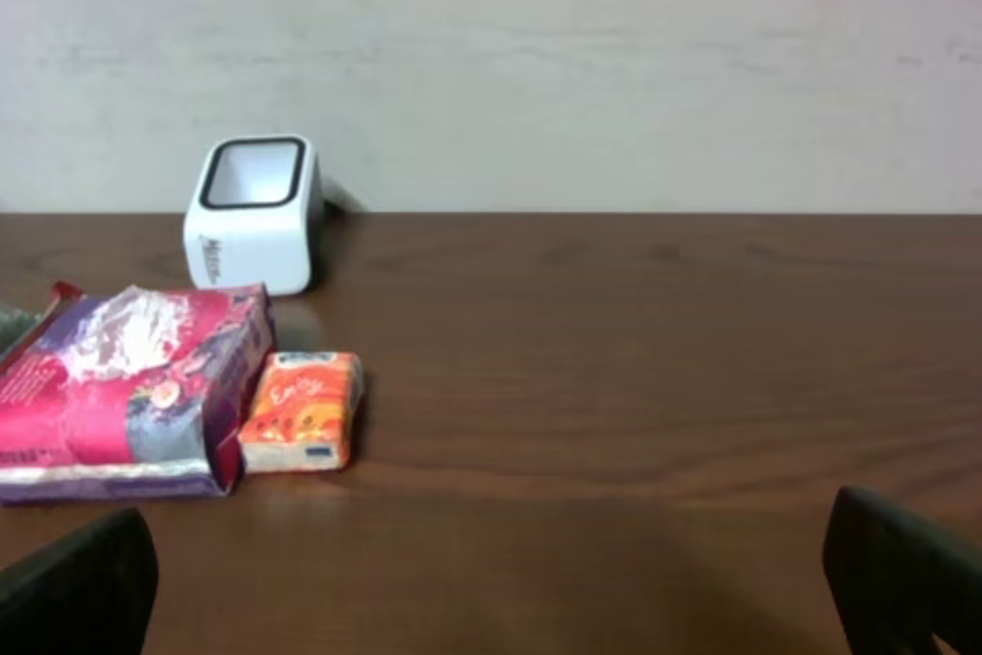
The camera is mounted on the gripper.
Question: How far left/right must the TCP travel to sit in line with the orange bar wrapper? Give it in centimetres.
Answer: Something like 8.7 cm to the left.

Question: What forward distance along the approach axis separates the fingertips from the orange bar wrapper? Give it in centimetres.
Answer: Close to 22.5 cm.

